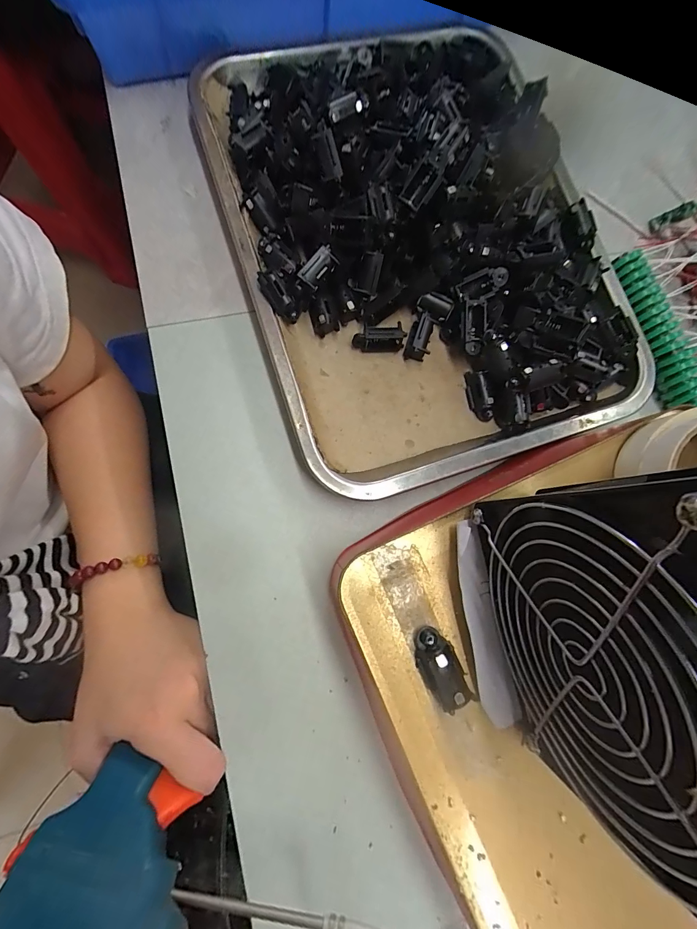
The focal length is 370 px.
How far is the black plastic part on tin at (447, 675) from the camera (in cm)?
17.1
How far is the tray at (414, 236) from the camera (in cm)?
25.8
